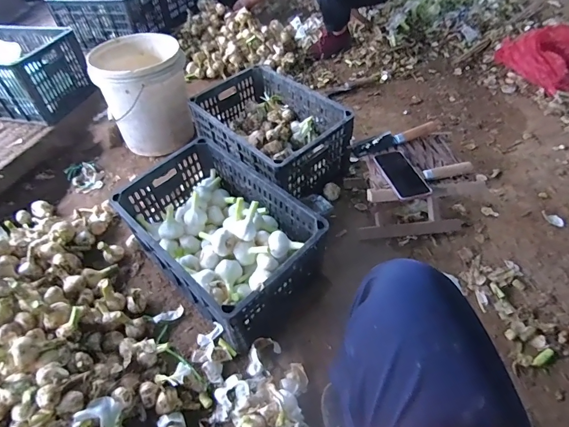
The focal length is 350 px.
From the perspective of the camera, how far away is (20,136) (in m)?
1.170

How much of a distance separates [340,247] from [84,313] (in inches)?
25.92

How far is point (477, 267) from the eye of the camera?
92.9cm

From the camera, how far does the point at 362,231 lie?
3.269ft

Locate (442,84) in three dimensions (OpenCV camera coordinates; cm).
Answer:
(67.7, -55.7, 155.5)

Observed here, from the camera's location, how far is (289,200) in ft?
2.644

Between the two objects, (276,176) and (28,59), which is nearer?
(276,176)

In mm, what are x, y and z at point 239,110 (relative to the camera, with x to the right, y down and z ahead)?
(-159, -360, 1212)

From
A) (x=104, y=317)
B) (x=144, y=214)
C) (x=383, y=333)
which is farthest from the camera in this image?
(x=144, y=214)

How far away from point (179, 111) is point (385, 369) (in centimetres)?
105.4

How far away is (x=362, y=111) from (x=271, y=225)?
0.765m

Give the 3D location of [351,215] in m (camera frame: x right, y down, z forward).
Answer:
(0.194, 0.005, 1.040)

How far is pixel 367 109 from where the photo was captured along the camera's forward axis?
1.430 meters

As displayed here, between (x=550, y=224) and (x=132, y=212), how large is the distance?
1.121 meters

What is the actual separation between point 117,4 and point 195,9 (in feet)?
1.706

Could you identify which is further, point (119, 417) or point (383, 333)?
point (119, 417)

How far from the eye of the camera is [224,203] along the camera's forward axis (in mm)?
981

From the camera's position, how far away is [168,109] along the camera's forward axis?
113.8 cm

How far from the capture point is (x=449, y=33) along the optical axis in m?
1.874

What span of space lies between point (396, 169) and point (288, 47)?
3.543ft

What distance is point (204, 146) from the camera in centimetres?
93.6

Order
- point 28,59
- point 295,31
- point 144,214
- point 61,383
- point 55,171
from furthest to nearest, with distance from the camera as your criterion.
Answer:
point 295,31
point 55,171
point 28,59
point 144,214
point 61,383

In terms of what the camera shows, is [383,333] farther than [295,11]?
No
